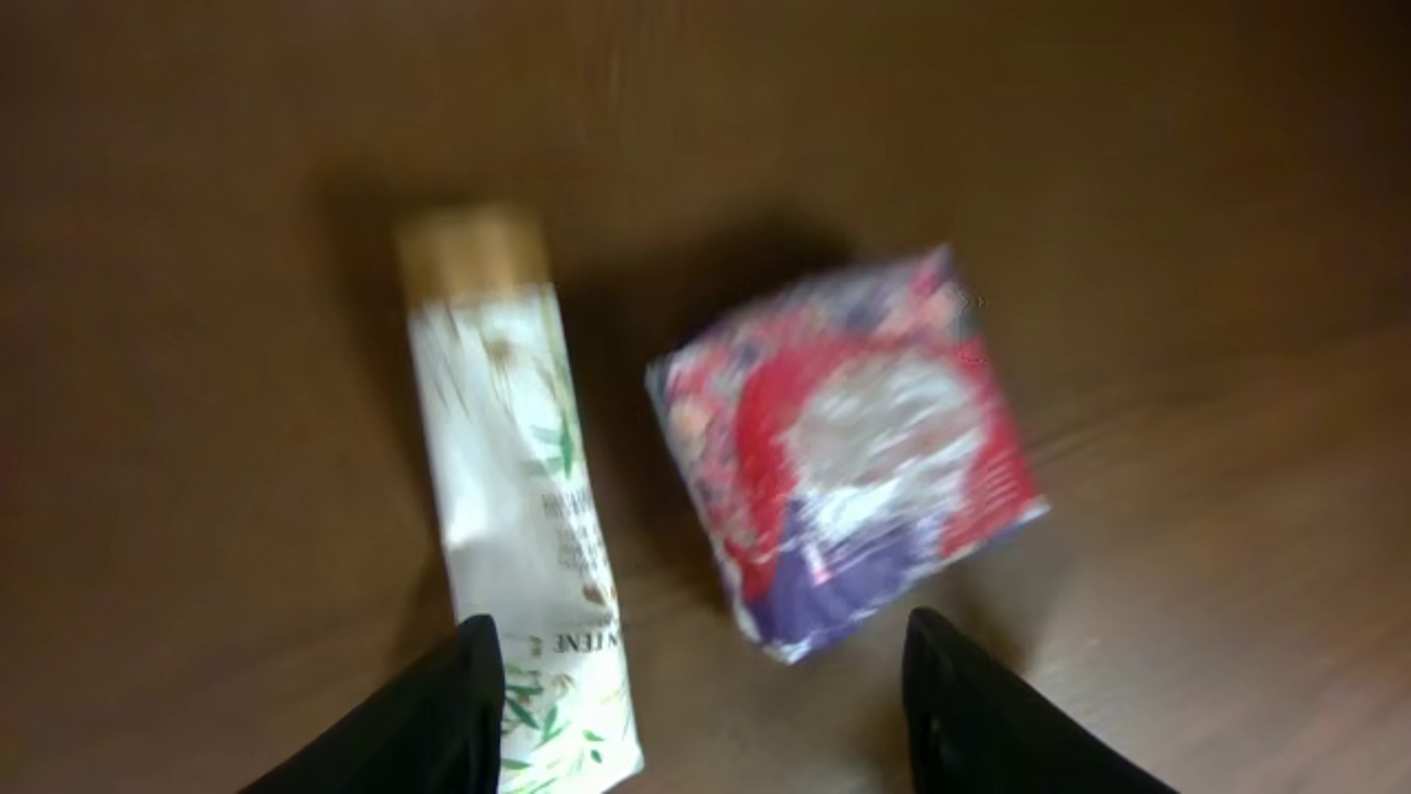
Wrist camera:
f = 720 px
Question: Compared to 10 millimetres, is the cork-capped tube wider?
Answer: yes

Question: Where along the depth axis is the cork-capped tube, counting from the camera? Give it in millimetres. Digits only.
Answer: 217

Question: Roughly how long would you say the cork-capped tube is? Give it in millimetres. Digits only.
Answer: 43

